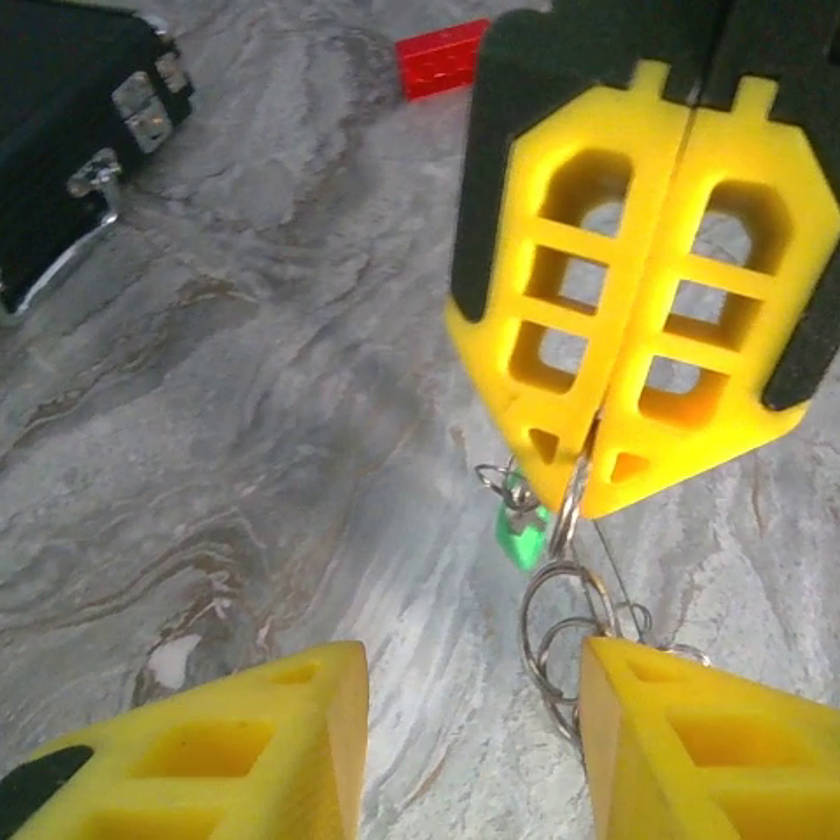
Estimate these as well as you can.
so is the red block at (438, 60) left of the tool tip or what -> yes
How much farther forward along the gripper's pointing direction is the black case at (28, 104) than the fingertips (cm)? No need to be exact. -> 33 centimeters
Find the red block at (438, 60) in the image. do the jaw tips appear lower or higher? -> lower
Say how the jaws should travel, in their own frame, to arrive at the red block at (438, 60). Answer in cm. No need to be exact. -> 2 centimeters to the left, 9 centimeters up, 43 centimeters forward
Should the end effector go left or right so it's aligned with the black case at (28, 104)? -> left
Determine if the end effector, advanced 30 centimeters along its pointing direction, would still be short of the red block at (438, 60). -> yes
